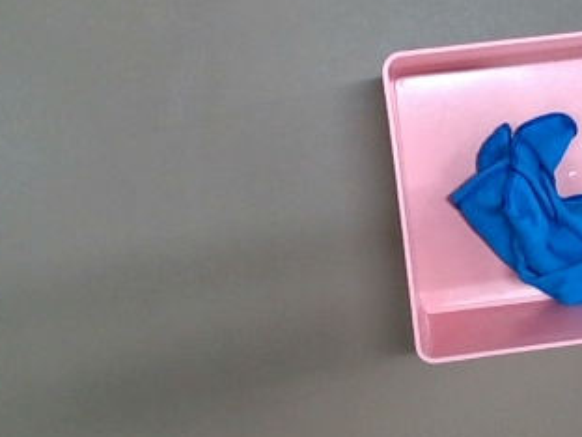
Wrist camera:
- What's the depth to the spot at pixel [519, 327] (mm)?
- 581 mm
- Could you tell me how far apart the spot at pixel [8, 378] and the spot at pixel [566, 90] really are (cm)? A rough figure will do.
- 57 cm
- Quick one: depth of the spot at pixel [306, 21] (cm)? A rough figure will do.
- 62 cm
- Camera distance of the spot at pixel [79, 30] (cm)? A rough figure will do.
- 64 cm
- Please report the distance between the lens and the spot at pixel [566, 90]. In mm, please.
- 598 mm
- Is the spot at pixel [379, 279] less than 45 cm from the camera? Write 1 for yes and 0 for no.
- 0
